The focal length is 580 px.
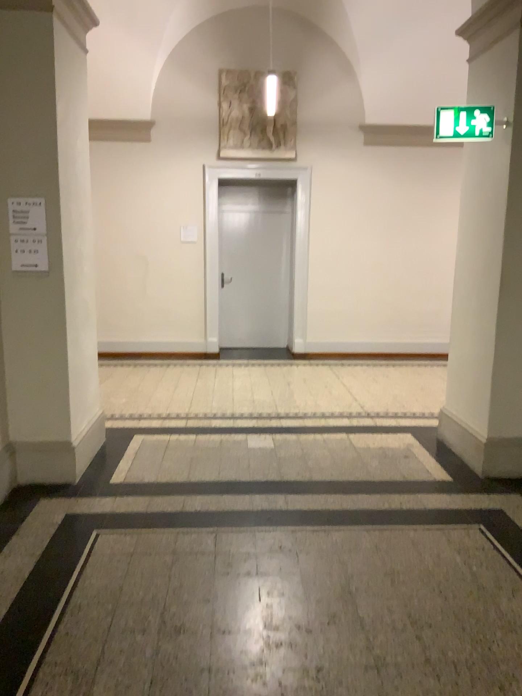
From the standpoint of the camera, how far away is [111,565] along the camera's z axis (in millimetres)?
2693

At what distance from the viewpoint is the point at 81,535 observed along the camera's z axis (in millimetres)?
2959

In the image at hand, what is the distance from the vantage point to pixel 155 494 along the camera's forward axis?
342 cm

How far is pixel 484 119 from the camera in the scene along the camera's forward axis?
361 cm

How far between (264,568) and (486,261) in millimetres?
2551

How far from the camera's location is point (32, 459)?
3.62m

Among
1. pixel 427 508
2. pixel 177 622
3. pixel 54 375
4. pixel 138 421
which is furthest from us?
pixel 138 421

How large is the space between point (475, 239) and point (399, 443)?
1.56 m

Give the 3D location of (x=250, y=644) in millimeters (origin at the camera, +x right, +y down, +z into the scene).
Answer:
(-37, 1146, 2182)

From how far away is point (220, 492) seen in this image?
3.46 m

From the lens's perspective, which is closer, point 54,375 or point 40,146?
point 40,146

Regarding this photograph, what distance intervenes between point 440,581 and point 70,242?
8.98 ft

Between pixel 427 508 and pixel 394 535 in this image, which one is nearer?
pixel 394 535

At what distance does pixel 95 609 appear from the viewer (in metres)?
2.37

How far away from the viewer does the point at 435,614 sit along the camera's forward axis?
7.76ft

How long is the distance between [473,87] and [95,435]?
3585mm

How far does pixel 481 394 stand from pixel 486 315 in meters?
0.54

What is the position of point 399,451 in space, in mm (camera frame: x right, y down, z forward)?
(1001, 795, 4148)

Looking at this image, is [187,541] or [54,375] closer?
[187,541]

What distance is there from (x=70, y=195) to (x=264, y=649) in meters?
2.66

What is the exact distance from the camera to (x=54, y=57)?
10.8 ft

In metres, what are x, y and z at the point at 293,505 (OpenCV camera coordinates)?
(0.19, 0.94, 3.29)

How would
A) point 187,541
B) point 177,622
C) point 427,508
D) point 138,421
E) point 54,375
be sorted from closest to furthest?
1. point 177,622
2. point 187,541
3. point 427,508
4. point 54,375
5. point 138,421
